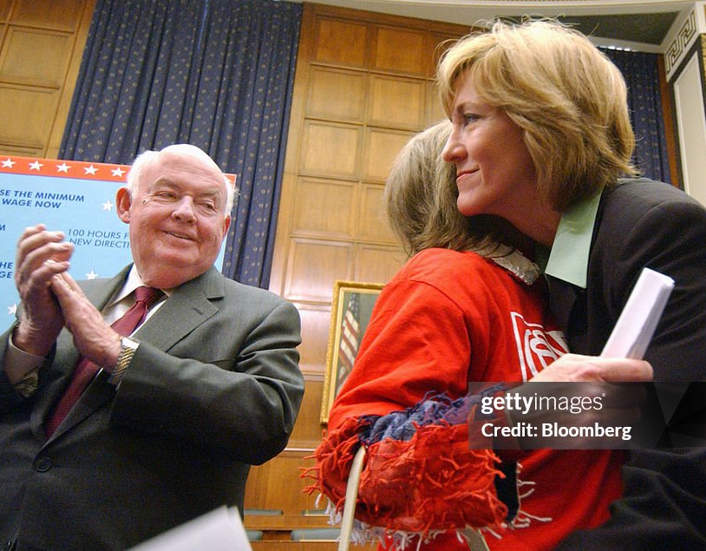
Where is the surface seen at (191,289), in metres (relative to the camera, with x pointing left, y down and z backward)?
(0.37, 0.03, -1.44)

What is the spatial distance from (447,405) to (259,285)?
4060mm

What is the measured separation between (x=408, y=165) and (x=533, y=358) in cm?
49

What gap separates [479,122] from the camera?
960 millimetres

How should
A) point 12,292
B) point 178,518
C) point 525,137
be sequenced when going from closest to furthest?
point 525,137 → point 178,518 → point 12,292

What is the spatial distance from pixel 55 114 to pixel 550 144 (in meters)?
5.01

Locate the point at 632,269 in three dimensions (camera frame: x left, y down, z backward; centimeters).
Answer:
(-31, -1, -67)

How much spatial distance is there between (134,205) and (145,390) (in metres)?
0.63

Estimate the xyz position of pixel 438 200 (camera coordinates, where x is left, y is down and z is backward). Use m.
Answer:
(-0.14, -0.12, -1.04)

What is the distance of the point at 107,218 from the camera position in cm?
294

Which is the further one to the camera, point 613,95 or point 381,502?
point 613,95

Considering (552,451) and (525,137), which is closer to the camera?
(552,451)

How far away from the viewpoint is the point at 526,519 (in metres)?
0.68

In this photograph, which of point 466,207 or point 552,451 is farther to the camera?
point 466,207

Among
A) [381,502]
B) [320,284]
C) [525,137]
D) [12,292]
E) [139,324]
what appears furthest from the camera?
[320,284]

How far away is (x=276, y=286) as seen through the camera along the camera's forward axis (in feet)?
15.5

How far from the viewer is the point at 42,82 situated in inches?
202

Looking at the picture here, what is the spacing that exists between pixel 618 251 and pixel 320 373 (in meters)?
3.96

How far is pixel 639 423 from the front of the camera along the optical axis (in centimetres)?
57

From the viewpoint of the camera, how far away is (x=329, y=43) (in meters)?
5.50

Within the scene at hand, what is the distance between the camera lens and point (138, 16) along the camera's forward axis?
5.33m

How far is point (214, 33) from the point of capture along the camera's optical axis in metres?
5.33

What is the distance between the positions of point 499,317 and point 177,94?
481cm
